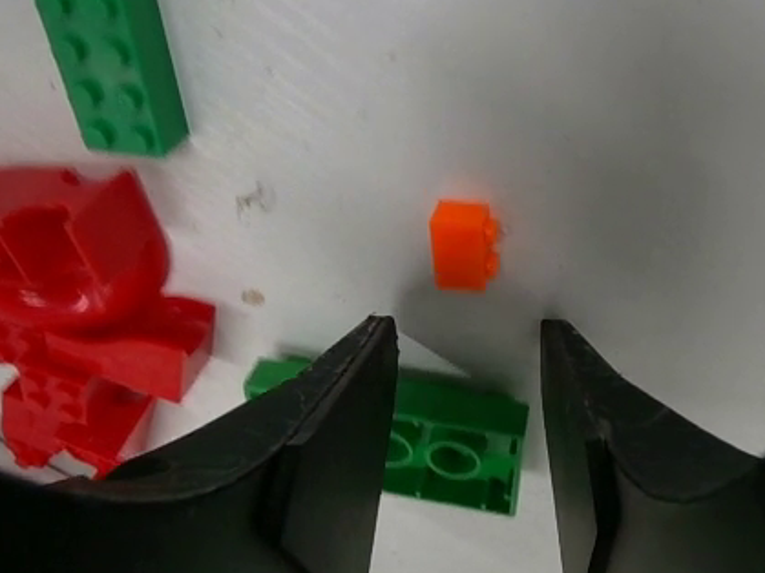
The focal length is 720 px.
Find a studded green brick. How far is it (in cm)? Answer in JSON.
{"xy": [97, 8], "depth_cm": 11.1}
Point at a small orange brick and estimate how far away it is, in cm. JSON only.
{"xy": [462, 229], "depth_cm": 13.0}
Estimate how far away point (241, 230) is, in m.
0.148
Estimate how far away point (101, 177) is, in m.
0.146
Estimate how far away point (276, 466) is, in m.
0.077
